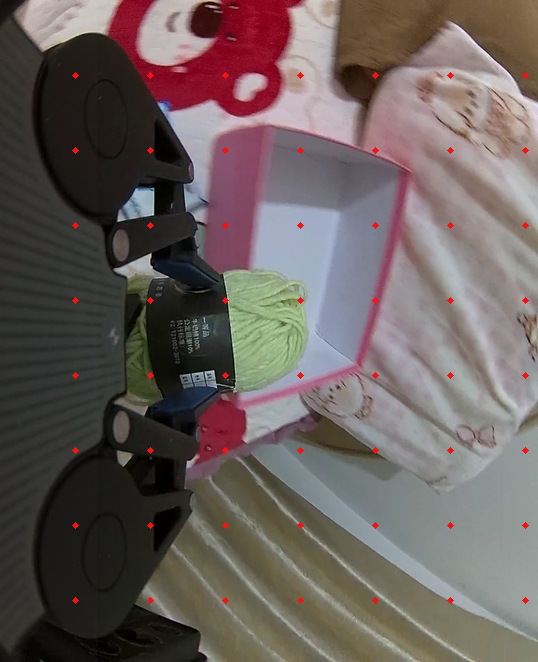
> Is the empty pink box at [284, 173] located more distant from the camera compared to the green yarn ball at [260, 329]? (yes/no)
yes
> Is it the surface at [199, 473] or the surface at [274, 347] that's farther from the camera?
surface at [199, 473]
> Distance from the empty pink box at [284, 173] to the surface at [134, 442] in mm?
357
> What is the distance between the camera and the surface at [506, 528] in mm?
487
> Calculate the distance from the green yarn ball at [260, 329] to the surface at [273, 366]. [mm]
25
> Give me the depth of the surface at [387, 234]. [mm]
360
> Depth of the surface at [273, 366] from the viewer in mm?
171
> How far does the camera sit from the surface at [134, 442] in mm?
65
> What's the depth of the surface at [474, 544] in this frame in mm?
557
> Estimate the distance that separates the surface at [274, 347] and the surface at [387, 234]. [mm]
272
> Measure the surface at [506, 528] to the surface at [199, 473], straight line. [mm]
731
